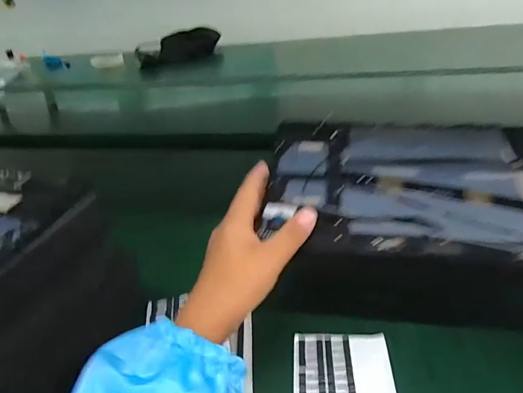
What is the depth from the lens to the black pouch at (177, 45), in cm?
112.9
